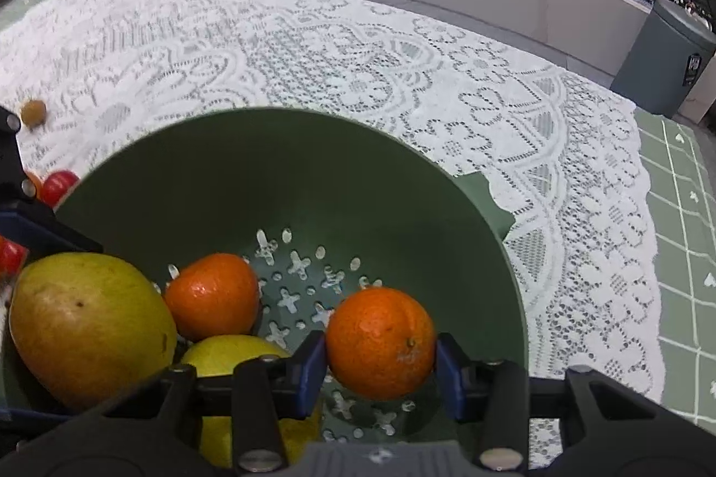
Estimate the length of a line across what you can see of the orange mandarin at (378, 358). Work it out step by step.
Real span ~ 4.1 cm
Endpoints: (374, 400), (385, 287)
Apparent span = sqrt((385 - 374)**2 + (400 - 287)**2) = 114 px
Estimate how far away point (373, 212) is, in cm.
19.9
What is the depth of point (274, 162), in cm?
19.4
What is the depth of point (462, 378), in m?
0.11
